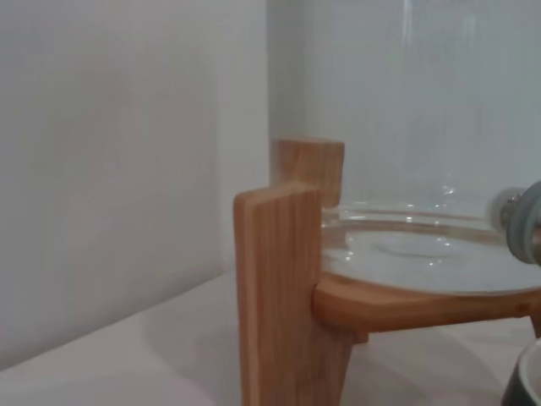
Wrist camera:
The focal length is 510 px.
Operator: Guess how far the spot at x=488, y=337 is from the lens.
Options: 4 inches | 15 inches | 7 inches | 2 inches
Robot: 15 inches
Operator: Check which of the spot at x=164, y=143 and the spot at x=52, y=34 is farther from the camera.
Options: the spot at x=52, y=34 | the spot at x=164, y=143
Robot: the spot at x=164, y=143
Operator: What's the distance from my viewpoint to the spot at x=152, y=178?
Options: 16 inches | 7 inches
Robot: 16 inches
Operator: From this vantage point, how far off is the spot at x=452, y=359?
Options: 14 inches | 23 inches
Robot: 14 inches
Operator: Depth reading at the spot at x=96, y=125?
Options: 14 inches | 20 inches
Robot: 14 inches
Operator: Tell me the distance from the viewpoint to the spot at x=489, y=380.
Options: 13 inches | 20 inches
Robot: 13 inches
